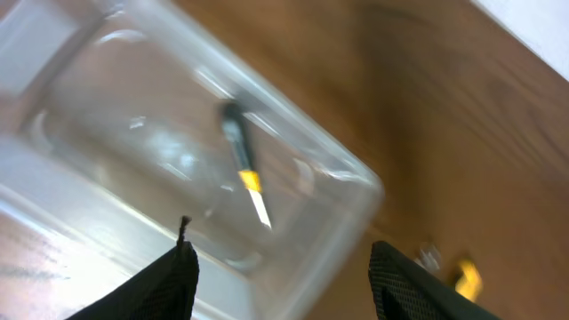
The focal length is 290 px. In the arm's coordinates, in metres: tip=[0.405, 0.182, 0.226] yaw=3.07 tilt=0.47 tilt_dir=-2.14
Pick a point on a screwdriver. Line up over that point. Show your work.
Screwdriver: pixel (234, 121)
Going straight down, the gripper lands at: (232, 185)
Error right in the picture ≈ 0.002 m
Error up in the picture ≈ 0.074 m
Picture right, in the arm's axes = (cos(yaw), sin(yaw)) = (cos(3.07), sin(3.07)) = (-0.997, 0.072)
Picture up, in the arm's axes = (-sin(yaw), cos(yaw)) = (-0.072, -0.997)
Move = error right × picture right + error up × picture up = 0.002 × (-0.997, 0.072) + 0.074 × (-0.072, -0.997) = (-0.007, -0.074) m
Goal = tip + move = (0.405, 0.182) + (-0.007, -0.074) = (0.398, 0.108) m
Distance to move = √((-0.007)² + (-0.074)²) = 0.074 m
Lined up already (within 0.02 m)? 0.074 ≥ 0.02, so no
